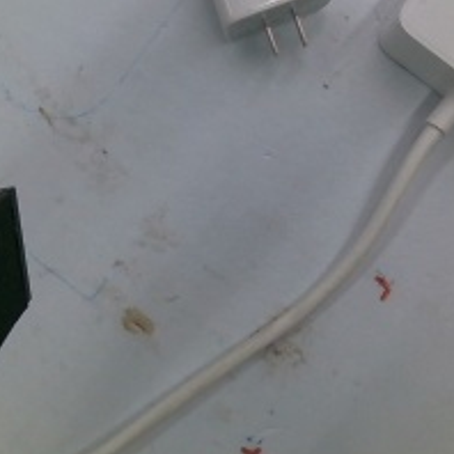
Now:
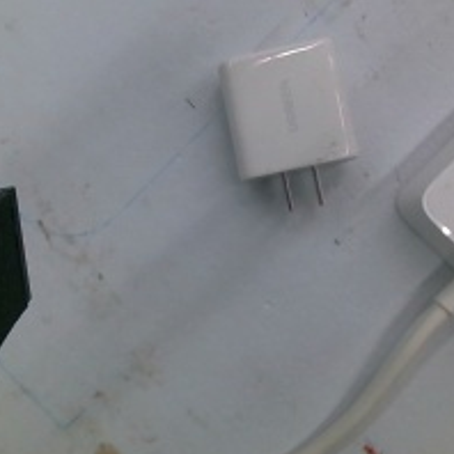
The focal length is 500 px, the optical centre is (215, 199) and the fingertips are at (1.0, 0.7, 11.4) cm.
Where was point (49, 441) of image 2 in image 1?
[78, 313]
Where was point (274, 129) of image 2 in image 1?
out of view
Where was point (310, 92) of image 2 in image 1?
out of view
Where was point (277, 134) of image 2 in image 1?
out of view
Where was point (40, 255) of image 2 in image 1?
[45, 141]
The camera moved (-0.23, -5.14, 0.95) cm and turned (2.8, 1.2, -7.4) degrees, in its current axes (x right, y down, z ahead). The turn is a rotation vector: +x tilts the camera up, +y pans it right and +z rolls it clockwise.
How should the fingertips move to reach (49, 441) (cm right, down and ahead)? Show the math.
Match in image 1: (78, 313)
Lens distortion: small
Corrected for the turn = (78, 313) rotated by (-2.8, -1.2, 7.4) degrees = (50, 320)
Shift in y = 320 - 441 = -121 px
Pixels from centre = 320 - 199 = 121 px
Depth = (focal length * move down - pixels from centre * move ahead) / shift = (500 * (-5.14) - 121 * 0.95) / (-121) = (-2570 - 114.95) / (-121) = -2684.95 / (-121) = 22.2 cm
Right of the camera = (x - centre x) * depth / focal length = (49 - 215) * 22.2 / 500 = -7.4 cm
Down from the camera = (y - centre y) * depth / focal length = (441 - 199) * 22.2 / 500 = 10.7 cm
Offset = (right, down, depth) - fingertips = (-7.4, 10.7, 22.2) - (1.0, 0.7, 11.4) = (-8.4, 10.0, 10.8) cm
Between the fingers? no
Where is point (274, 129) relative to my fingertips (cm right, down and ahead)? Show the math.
Match in image 1: out of view, so can't triangulate
Depth by eye: about 19.3 cm
Right of the camera = (x - centre x) * depth / focal length = (274 - 215) * 19.3 / 500 = 2.3 cm
Down from the camera = (y - centre y) * depth / focal length = (129 - 199) * 19.3 / 500 = -2.7 cm
Offset = (right, down, depth) - fingertips = (2.3, -2.7, 19.3) - (1.0, 0.7, 11.4) = (1.3, -3.4, 7.9) cm
Between the fingers? no
